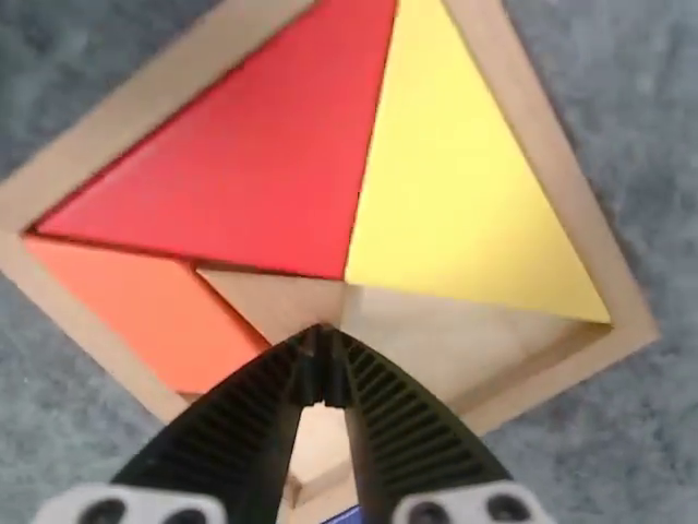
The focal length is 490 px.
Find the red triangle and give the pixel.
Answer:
(252, 165)

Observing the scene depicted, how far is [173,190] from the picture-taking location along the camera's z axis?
0.364 ft

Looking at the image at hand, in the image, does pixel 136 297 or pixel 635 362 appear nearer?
pixel 136 297

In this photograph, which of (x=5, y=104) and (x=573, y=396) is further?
(x=573, y=396)

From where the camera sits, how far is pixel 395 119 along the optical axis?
106mm

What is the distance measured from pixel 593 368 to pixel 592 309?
17 mm

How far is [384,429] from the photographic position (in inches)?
3.67

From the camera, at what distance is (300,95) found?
10.5cm

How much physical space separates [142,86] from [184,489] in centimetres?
7.9

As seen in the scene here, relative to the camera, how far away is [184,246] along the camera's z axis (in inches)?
4.54

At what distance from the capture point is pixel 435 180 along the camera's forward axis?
11.1cm

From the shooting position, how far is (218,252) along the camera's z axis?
116mm

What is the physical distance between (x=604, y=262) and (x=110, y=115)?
11.7 centimetres

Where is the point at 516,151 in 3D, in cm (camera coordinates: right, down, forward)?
(3.5, -2.5, 10.9)

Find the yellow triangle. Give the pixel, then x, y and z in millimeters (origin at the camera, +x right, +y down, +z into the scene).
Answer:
(447, 209), at (21, -12, 114)

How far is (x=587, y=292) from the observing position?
0.399ft

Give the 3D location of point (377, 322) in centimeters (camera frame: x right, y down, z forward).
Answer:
(0.5, 1.6, 12.8)

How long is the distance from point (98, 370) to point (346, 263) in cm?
7.5
